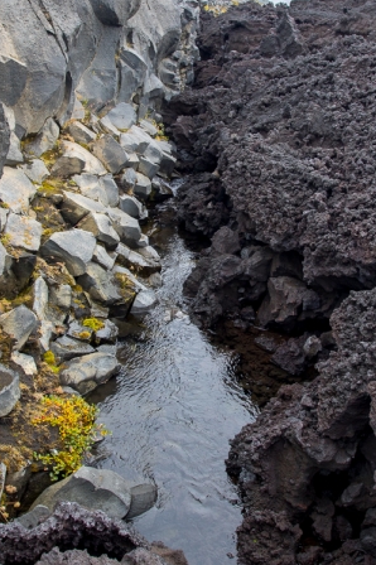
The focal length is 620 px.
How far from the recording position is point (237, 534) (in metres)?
10.8

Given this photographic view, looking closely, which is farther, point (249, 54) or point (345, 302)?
point (249, 54)

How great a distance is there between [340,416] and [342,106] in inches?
473

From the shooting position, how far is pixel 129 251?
1899cm

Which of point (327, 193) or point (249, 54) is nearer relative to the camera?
point (327, 193)

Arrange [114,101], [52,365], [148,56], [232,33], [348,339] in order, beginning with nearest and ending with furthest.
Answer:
1. [348,339]
2. [52,365]
3. [114,101]
4. [148,56]
5. [232,33]

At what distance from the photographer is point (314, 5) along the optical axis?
41863 mm

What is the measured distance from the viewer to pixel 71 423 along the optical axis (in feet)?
41.0

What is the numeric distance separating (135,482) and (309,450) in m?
3.34

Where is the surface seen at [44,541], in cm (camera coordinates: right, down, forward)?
(-183, 331, 817)

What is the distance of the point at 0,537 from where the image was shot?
8146 mm

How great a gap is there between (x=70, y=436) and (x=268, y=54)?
82.0 ft

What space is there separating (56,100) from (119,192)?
12.8ft

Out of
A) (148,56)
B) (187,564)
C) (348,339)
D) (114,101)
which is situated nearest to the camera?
(187,564)

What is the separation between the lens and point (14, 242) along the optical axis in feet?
48.5

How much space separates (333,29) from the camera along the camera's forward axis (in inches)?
1167

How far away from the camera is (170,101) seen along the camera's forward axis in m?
32.4

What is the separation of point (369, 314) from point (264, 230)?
6014mm

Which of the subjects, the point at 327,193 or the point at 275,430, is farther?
the point at 327,193

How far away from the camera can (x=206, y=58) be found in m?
42.3

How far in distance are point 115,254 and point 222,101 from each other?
42.5 feet

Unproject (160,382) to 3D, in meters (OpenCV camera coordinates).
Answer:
(-0.63, 2.33, 14.61)

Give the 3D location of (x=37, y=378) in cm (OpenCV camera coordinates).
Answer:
(-313, 200, 1308)
